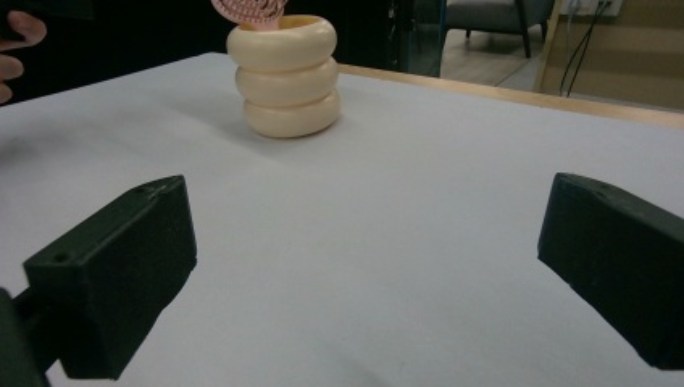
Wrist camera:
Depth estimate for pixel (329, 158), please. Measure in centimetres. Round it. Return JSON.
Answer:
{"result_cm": 31}
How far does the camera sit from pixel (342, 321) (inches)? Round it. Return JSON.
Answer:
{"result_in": 7}
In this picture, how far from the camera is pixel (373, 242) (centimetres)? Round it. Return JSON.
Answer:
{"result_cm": 22}
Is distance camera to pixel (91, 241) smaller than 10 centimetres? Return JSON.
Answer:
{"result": true}
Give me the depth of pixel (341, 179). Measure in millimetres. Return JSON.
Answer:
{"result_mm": 280}
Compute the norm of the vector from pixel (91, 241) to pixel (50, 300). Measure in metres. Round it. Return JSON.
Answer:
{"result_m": 0.01}
